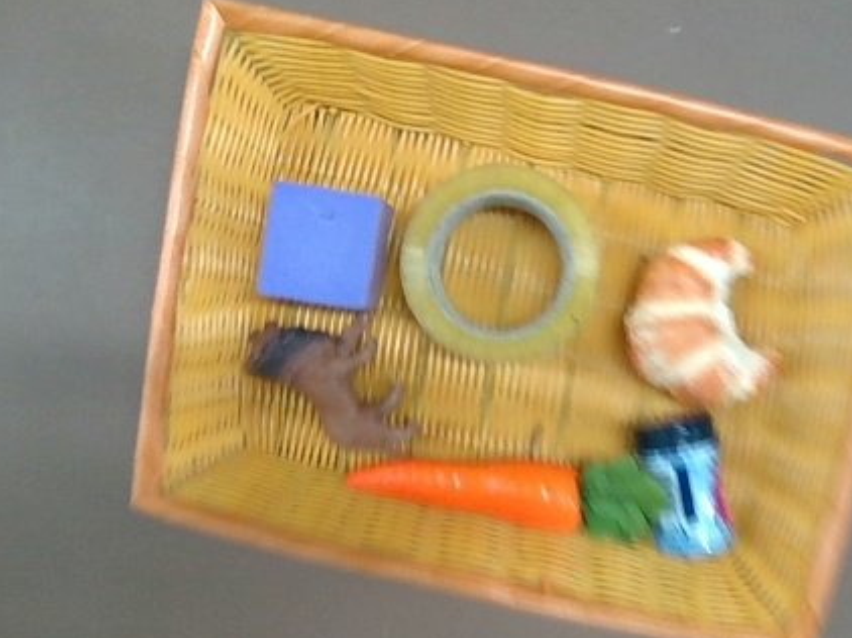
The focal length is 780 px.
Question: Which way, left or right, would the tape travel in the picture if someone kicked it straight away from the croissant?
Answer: left

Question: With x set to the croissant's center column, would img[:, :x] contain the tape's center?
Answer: yes

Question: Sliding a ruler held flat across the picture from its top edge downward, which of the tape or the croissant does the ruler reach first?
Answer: the tape

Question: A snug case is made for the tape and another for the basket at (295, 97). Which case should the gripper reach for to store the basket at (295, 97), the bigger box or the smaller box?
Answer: the bigger box

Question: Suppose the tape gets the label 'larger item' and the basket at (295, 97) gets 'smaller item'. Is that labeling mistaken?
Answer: yes

